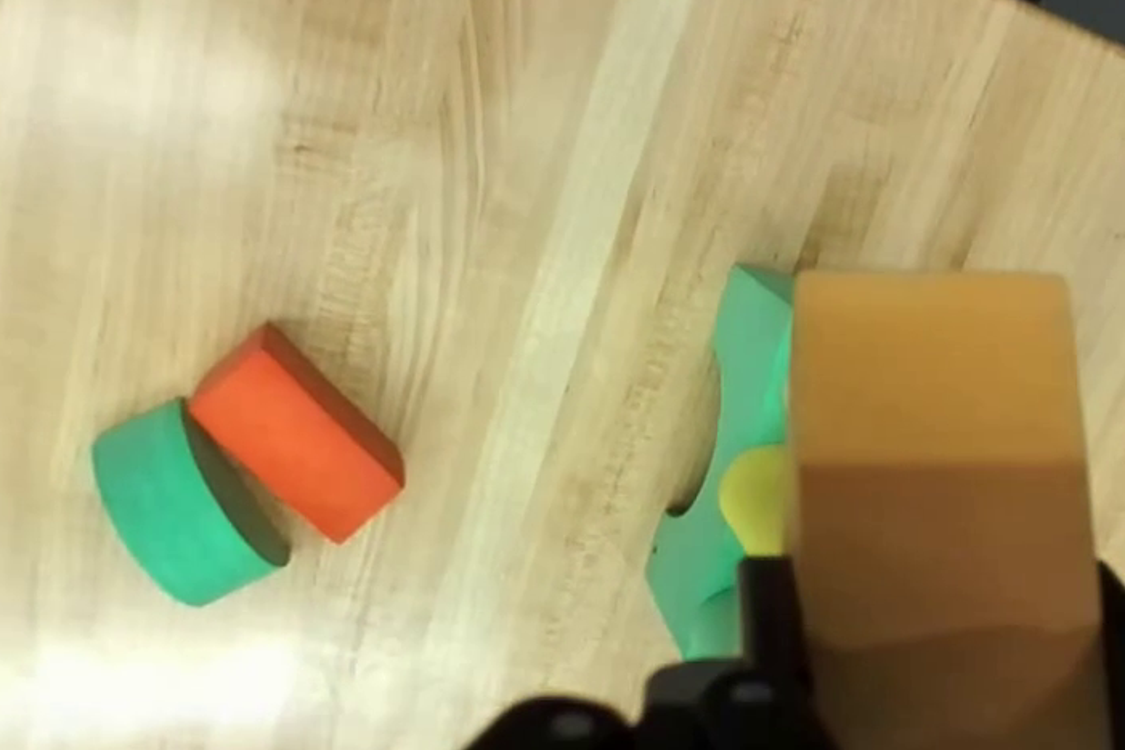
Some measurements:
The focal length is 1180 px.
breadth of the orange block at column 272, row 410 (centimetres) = 4.4
